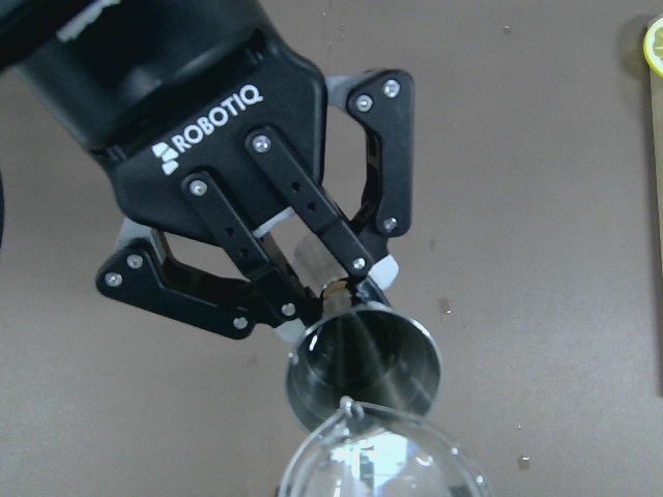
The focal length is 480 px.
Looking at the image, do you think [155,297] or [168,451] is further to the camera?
[168,451]

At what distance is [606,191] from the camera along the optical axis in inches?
16.07

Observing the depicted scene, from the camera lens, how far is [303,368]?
15.0cm

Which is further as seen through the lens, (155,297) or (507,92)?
(507,92)

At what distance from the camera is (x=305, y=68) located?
0.486 feet

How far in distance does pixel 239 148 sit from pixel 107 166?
0.135 ft

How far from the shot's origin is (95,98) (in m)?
0.126

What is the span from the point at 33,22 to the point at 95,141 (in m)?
0.034

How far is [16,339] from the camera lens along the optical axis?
348 millimetres

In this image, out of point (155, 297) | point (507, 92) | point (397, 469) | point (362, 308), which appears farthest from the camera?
point (507, 92)

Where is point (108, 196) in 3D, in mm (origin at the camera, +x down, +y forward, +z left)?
(-38, 358, 168)

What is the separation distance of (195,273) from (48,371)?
9.56 inches

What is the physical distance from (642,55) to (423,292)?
0.284 meters

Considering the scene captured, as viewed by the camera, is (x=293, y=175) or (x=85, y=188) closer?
(x=293, y=175)

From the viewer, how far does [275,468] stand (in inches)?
14.58

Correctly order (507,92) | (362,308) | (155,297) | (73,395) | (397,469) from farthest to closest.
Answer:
(507,92), (73,395), (155,297), (362,308), (397,469)

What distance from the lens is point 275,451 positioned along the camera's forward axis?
0.370 meters

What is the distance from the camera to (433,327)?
389 millimetres

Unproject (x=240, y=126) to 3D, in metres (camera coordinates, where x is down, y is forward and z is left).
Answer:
(-0.038, 0.150, 0.029)

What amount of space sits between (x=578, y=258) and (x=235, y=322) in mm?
335

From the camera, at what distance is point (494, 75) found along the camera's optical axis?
15.64 inches

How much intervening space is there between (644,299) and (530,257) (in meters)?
0.110

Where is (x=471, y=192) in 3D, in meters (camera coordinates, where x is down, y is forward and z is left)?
(-0.045, 0.394, -0.114)
